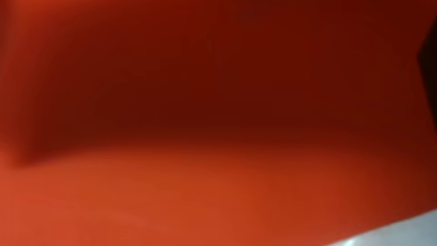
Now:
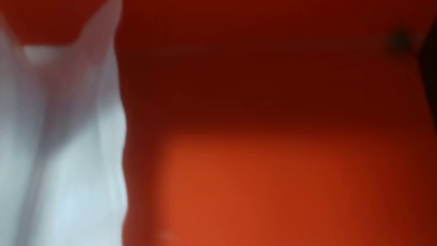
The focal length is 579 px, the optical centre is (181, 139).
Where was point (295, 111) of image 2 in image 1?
[112, 17]
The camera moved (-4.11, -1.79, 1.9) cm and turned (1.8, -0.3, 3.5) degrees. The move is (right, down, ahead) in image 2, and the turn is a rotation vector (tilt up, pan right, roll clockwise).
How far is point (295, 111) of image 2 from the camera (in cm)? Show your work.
Same point in image 1: (112, 17)
Lens distortion: small
With the camera's turn undone = (112, 17) rotated by (-1.8, 0.3, -3.5) degrees = (109, 40)
Parallax in x = 109 - 295 = -186 px
Pixels from centre = 109 - 181 = -72 px
Depth = (focal length × move right - pixels from centre × move ahead) / parallax = (579 × (-4.11) - (-72) × 1.9) / (-186) = (-2379.69 - (-136.8)) / (-186) = -2242.89 / (-186) = 12.1 cm
